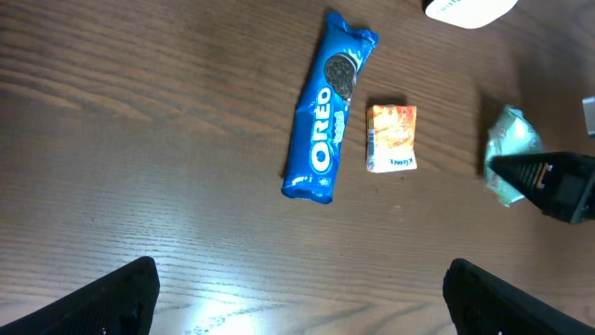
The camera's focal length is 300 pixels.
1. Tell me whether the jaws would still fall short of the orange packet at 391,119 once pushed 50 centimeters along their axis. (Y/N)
N.
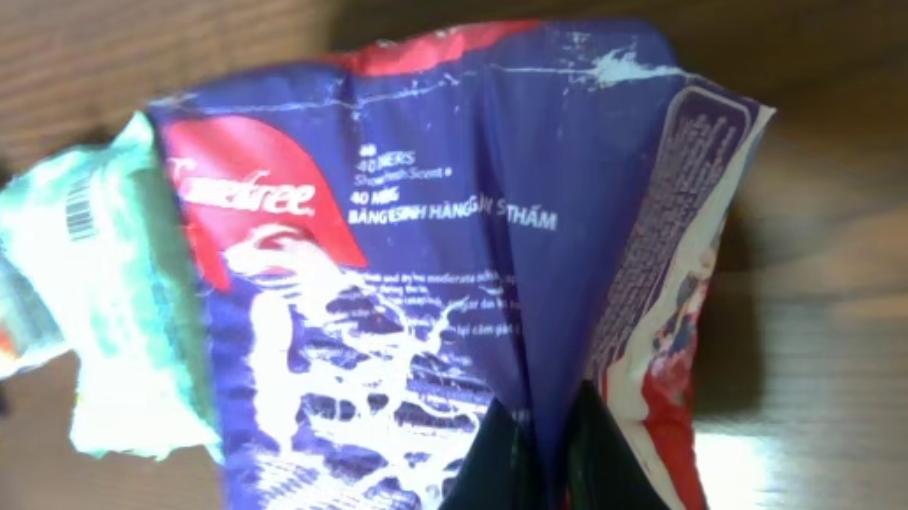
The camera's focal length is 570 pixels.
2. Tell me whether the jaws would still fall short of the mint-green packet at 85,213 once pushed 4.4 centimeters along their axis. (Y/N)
Y.
